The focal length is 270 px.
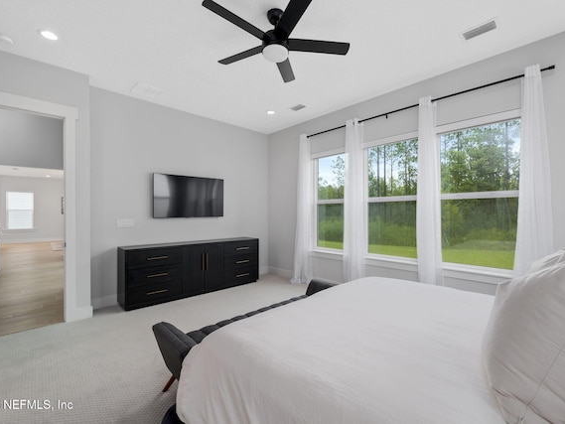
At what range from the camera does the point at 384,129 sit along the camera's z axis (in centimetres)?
385

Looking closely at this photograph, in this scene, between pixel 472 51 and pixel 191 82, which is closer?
pixel 472 51

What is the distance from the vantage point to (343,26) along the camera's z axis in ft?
7.92

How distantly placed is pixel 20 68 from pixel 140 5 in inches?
70.3

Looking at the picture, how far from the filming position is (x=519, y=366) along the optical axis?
0.78 meters

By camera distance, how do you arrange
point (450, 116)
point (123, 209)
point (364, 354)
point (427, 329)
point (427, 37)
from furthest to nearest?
point (123, 209)
point (450, 116)
point (427, 37)
point (427, 329)
point (364, 354)

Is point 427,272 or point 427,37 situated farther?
point 427,272

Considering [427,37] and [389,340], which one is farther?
[427,37]

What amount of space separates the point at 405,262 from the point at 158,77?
3.98 metres

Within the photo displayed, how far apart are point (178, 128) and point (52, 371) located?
3464 millimetres

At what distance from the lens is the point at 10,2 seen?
2.10 metres

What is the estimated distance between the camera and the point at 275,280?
4.97 metres

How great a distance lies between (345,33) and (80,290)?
405 centimetres

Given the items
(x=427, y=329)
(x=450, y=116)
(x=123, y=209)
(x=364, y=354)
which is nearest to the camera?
(x=364, y=354)

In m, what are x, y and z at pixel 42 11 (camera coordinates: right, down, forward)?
(-2.00, -1.67, 2.20)

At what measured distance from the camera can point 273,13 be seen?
7.16 feet

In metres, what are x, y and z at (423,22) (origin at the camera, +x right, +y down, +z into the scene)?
(1.25, -1.68, 2.37)

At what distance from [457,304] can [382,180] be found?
2.54 metres

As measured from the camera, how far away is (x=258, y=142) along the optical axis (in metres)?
5.52

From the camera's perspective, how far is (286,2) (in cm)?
212

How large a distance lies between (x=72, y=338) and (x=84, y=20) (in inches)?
117

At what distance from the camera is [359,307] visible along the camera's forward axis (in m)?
1.66

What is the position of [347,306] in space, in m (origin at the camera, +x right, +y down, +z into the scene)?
(0.41, 0.60, 1.68)
